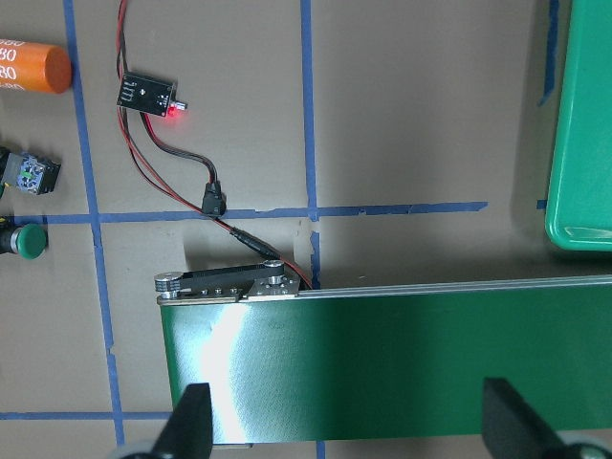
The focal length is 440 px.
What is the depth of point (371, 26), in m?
0.442
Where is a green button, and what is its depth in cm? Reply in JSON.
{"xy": [31, 238], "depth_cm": 47.0}
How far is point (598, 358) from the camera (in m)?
0.421
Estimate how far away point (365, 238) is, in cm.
48.1
